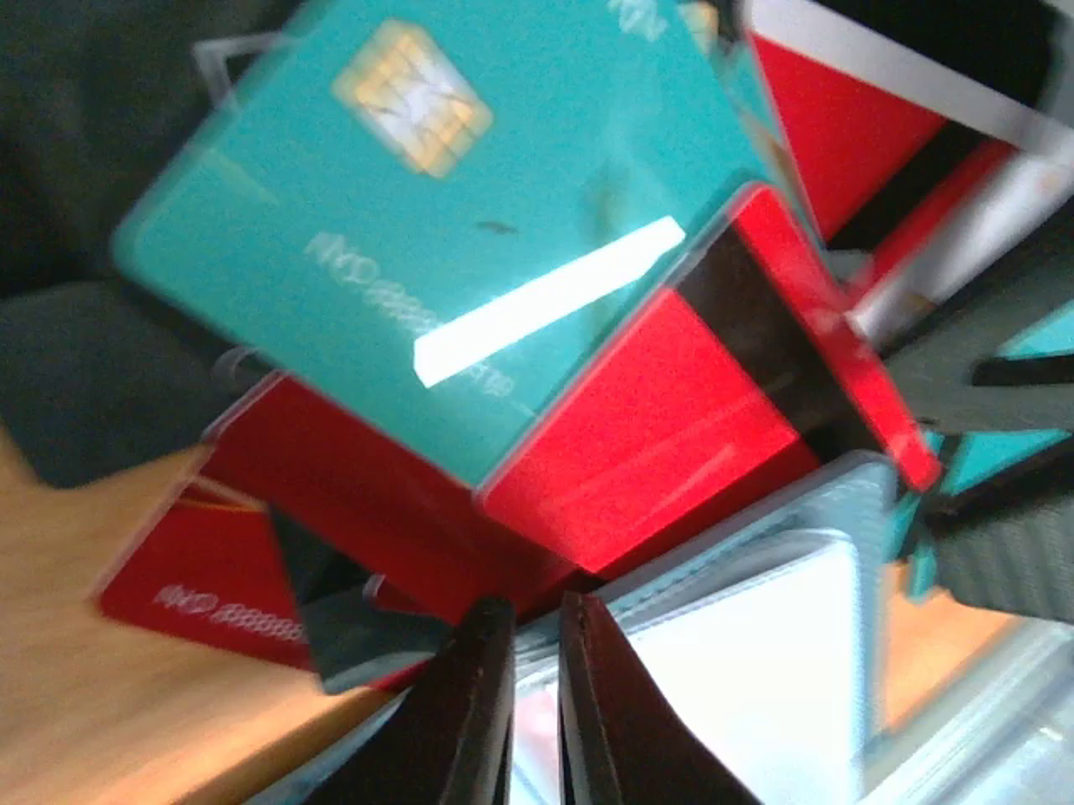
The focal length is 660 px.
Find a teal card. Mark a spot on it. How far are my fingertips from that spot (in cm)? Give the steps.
Where the fingertips would meet: at (536, 630), depth ≈ 9.5 cm
Teal card: at (442, 192), depth ≈ 6.4 cm
Ahead = object depth − fingertip depth = 6.4 − 9.5 = -3.1 cm
Right of the fingertips ≈ -0.9 cm
Down from the fingertips ≈ -5.4 cm
Total distance = √(ahead² + right² + down²) = √((-3.1)² + (-0.9)² + (-5.4)²) = 6.3 cm
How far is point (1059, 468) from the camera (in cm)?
7.5
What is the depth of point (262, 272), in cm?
5.9
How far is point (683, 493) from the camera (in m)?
0.100
